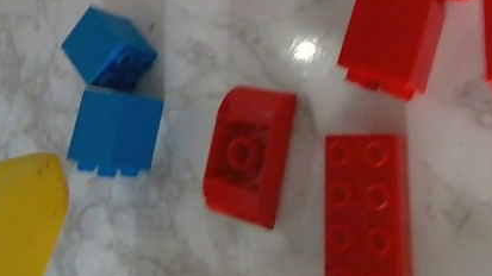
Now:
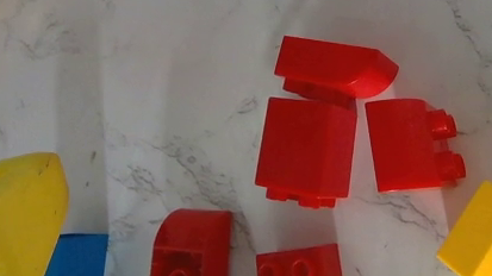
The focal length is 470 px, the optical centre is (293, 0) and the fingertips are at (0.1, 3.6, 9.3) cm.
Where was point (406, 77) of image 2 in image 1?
out of view
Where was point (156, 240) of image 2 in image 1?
[220, 109]
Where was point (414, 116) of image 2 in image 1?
out of view
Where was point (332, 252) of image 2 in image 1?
[404, 143]
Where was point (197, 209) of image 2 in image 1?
[261, 87]
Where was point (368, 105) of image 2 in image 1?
out of view
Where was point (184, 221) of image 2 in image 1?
[249, 96]
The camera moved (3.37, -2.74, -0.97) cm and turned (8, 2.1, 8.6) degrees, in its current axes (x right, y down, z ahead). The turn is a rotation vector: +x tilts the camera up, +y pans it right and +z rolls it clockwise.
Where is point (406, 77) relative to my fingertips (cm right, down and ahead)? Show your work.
Match in image 1: out of view, so can't triangulate
Depth by eye: about 21.8 cm
Right of the camera = (x - centre x) * depth / focal length = (406 - 293) * 21.8 / 470 = 5.2 cm
Down from the camera = (y - centre y) * depth / focal length = (77 - 0) * 21.8 / 470 = 3.6 cm
Offset = (right, down, depth) - fingertips = (5.2, 3.6, 21.8) - (0.1, 3.6, 9.3) = (5.1, 0.0, 12.5) cm
Is that point where the fingertips would close? no
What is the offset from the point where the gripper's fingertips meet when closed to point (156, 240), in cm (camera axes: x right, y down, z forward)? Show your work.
Match in image 1: (220, 109)
Lens distortion: small
With the camera's turn undone = (220, 109) rotated by (-8, -2.1, -8.6) degrees = (222, 193)
Shift in x = 222 - 156 = 66 px
Pixels from centre = 222 - 293 = -71 px
Depth = (focal length * move right - pixels from centre * move ahead) / shift = (470 * 3.37 - (-71) * (-0.97)) / 66 = (1583.9 - 68.87) / 66 = 1515.03 / 66 = 23.0 cm
Right of the camera: about -6.8 cm
Down from the camera: about 12.0 cm
Offset = (right, down, depth) - fingertips = (-6.8, 12.0, 23.0) - (0.1, 3.6, 9.3) = (-6.9, 8.4, 13.7) cm
Is that point where the fingertips would close? no
